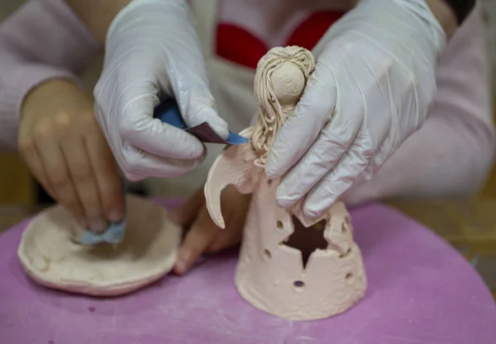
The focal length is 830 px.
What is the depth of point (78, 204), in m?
0.699
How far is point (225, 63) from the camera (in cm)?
85.2
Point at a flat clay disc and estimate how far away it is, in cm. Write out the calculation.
Pixel: (100, 260)
Endpoints: (19, 258), (178, 245)
Size in the image = √((178 - 19)² + (258 - 245)²) = 160 px
True size ≈ 13.2 cm
Distance = focal length · true size / size in the image = 830 · 13.2 / 160 = 68.5 cm
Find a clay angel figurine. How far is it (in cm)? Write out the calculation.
Pixel: (281, 234)
Endpoints: (261, 58), (306, 318)
Size in the image = √((306 - 261)² + (318 - 58)²) = 264 px
True size ≈ 20.0 cm
Distance = focal length · true size / size in the image = 830 · 20.0 / 264 = 62.9 cm
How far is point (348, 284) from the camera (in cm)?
63.6
